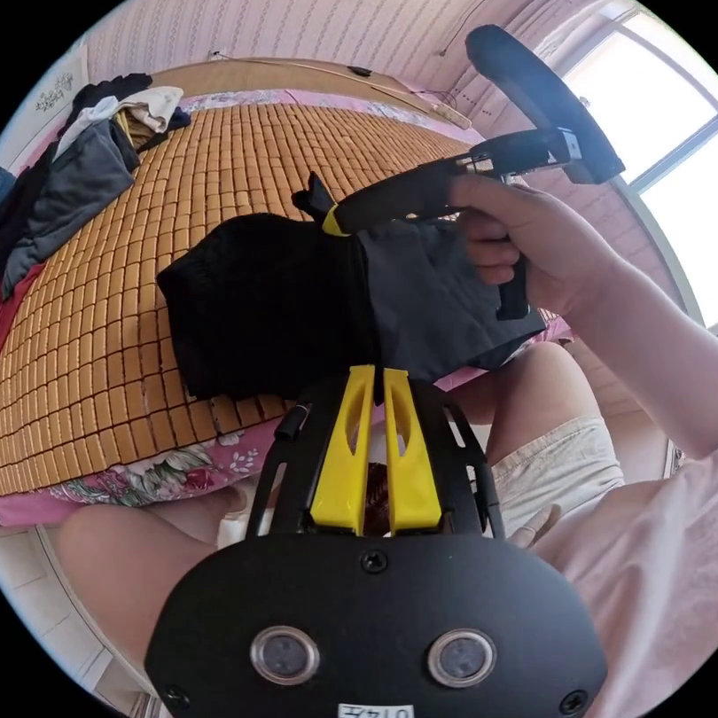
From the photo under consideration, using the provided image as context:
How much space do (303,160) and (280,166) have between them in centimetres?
5.9

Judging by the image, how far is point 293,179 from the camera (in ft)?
1.390

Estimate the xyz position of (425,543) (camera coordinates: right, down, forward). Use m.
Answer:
(0.014, 0.043, 0.047)

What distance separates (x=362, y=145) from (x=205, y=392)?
70.9 cm

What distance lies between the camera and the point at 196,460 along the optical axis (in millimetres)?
248

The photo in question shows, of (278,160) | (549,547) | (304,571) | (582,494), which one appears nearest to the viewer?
(304,571)

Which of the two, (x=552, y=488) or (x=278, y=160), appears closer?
(x=552, y=488)

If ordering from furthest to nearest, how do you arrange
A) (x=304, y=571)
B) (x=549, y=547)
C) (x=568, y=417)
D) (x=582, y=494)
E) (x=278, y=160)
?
1. (x=278, y=160)
2. (x=568, y=417)
3. (x=582, y=494)
4. (x=549, y=547)
5. (x=304, y=571)

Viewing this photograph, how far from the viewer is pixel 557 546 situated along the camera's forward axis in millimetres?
135

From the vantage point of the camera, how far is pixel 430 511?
0.060 m

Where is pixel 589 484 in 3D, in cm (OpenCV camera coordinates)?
(27.7, 15.3, 19.5)

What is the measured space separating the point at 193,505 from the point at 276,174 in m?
0.596

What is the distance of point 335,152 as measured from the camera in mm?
498

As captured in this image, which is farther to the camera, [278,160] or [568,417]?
[278,160]

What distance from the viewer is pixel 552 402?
13.05 inches

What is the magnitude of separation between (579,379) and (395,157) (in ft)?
2.381

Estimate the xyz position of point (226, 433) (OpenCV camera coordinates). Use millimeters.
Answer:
(-152, 83, 256)

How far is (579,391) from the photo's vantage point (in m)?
0.332

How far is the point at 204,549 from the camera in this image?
233mm

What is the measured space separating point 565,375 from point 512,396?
4.47 inches

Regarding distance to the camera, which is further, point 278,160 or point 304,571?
point 278,160

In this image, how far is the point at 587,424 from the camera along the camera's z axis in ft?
0.886

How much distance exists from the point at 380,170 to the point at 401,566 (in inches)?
27.78
